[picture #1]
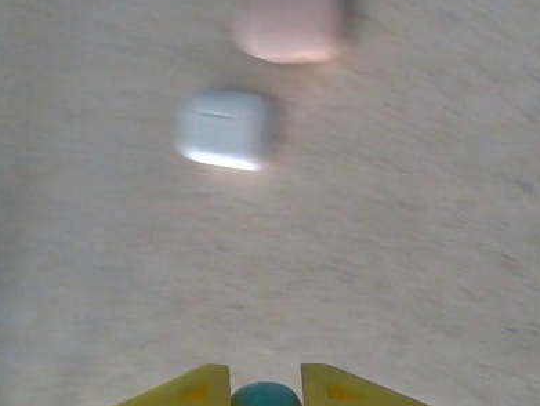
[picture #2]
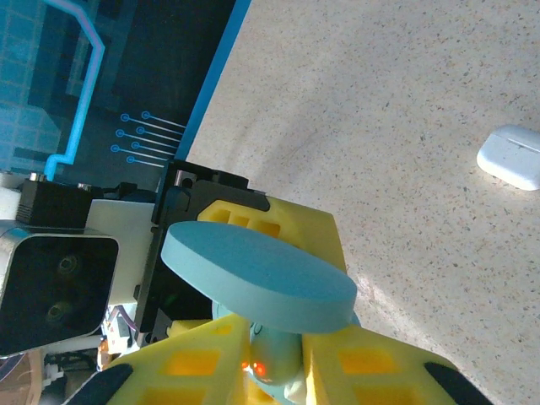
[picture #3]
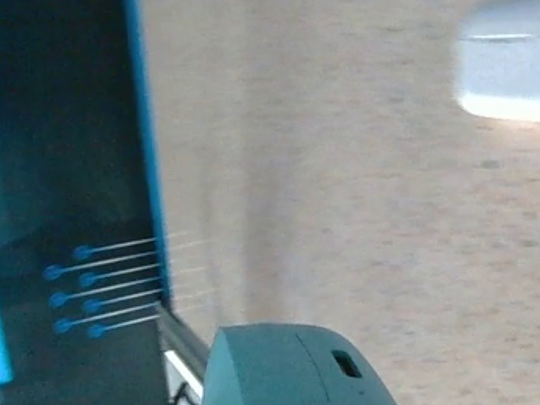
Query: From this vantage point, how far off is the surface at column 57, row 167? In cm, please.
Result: 76.8
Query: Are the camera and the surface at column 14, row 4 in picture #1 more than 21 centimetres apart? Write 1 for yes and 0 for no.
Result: 1
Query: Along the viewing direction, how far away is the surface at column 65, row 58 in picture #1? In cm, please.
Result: 40.9
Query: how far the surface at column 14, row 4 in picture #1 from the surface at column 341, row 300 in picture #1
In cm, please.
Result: 35.9
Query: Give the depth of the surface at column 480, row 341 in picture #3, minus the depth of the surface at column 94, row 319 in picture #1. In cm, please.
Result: -13.1
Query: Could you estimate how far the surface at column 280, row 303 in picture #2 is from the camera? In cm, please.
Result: 6.8
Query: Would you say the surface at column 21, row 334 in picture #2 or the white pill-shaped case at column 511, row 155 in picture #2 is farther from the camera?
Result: white pill-shaped case at column 511, row 155 in picture #2
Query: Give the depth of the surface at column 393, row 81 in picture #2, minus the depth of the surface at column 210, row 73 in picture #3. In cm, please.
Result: -15.2
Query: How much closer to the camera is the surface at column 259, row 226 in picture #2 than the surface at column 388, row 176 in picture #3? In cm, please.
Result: 21.0
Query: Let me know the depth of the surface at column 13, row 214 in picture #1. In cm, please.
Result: 46.5
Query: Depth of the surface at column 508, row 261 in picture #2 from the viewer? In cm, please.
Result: 28.7
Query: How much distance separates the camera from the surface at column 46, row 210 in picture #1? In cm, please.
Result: 43.8
